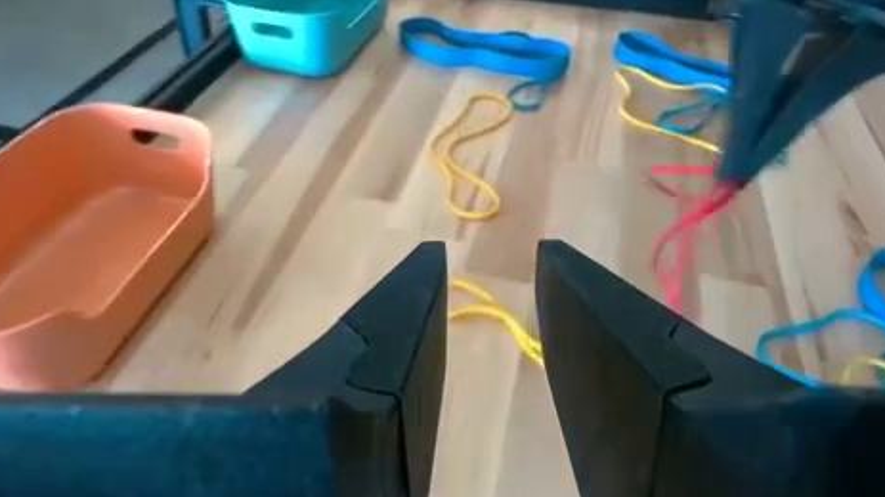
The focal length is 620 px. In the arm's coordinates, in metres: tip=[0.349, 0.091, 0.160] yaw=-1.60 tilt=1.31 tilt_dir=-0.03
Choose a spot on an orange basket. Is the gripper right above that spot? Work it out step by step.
Orange basket: at (10, 281)
Spot straight below the gripper: below the picture
Gap right in the picture ≈ -0.237 m
Gap up in the picture ≈ 0.146 m
Picture right, in the arm's axes = (cos(yaw), sin(yaw)) = (cos(-1.60), sin(-1.60)) = (-0.029, -1.000)
Picture up, in the arm's axes = (-sin(yaw), cos(yaw)) = (1.000, -0.029)
Move = gap right × picture right + gap up × picture up = -0.237 × (-0.029, -1.000) + 0.146 × (1.000, -0.029) = (0.153, 0.233) m
Goal = tip + move = (0.349, 0.091) + (0.153, 0.233) = (0.502, 0.324) m
Distance to move = √(0.153² + 0.233²) = 0.279 m
Lined up (within 0.02 m)? 0.279 ≥ 0.02, so no
